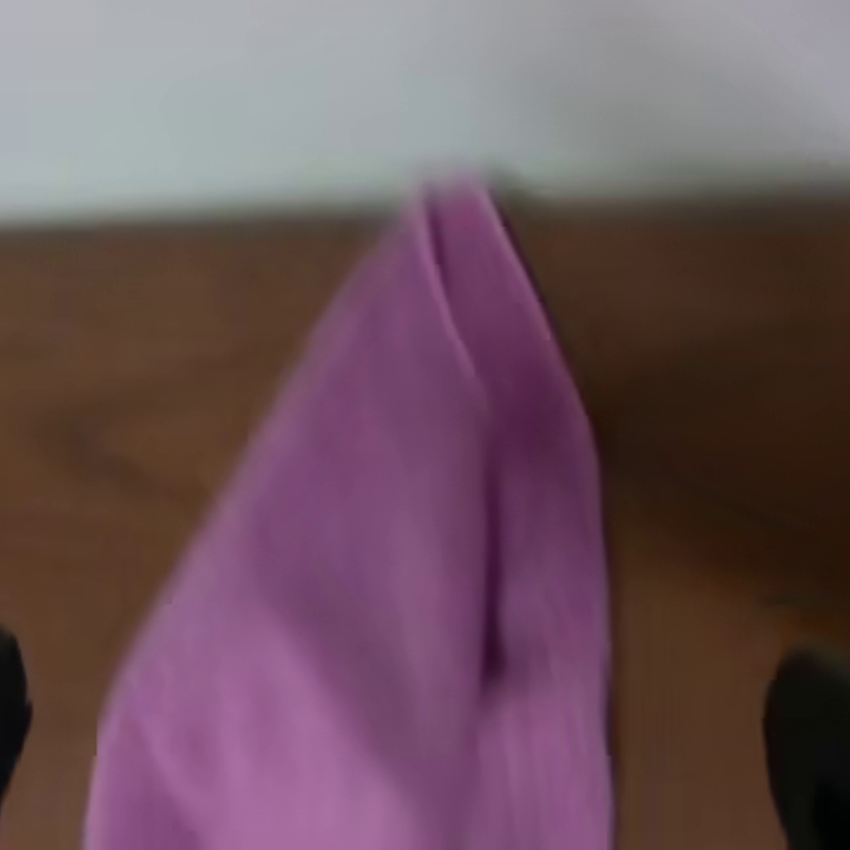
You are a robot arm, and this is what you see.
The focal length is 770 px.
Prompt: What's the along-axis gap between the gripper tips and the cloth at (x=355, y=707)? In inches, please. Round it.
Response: 5 in

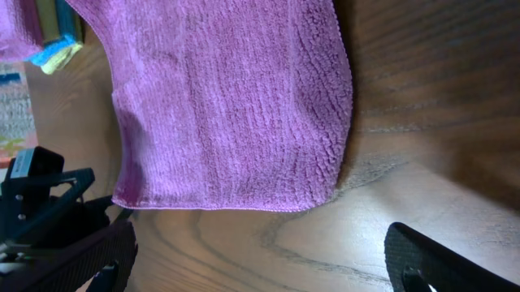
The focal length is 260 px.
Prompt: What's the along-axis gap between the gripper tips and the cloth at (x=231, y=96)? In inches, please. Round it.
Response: 5 in

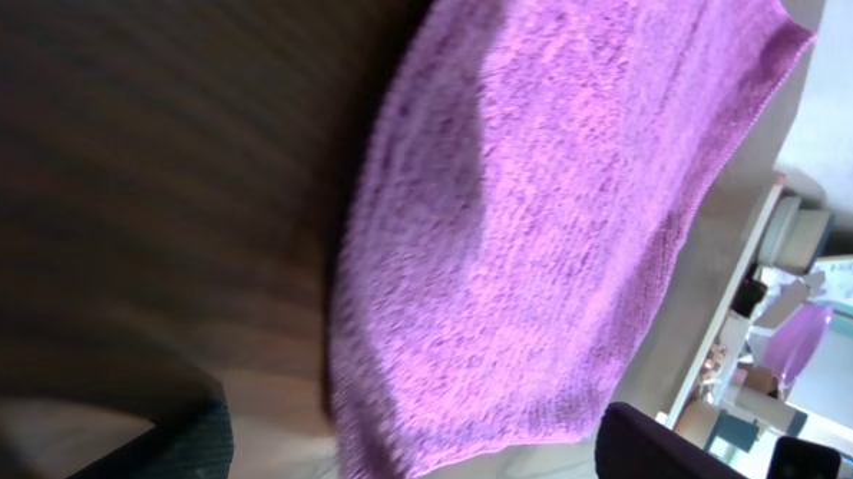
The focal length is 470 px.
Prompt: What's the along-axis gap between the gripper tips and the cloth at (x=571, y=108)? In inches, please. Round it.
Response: 4 in

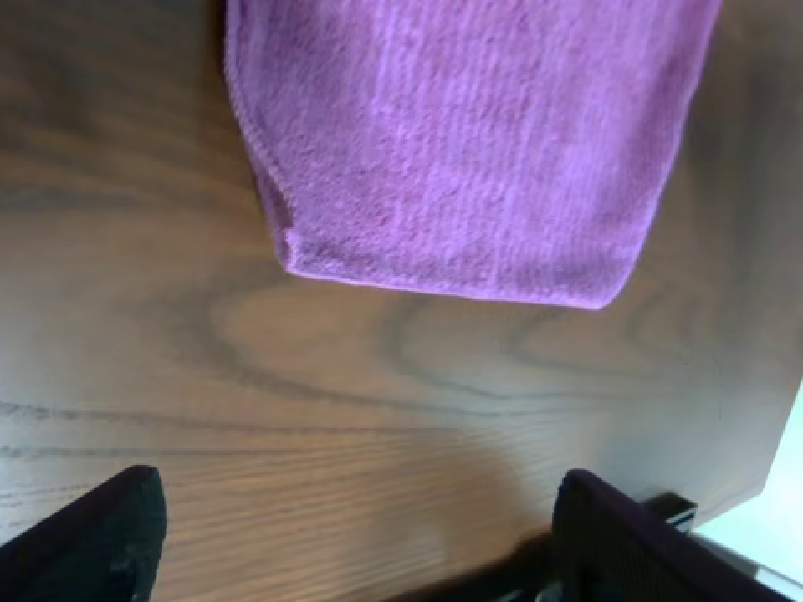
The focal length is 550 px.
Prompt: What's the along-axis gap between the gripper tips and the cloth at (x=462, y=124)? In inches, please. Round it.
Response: 7 in

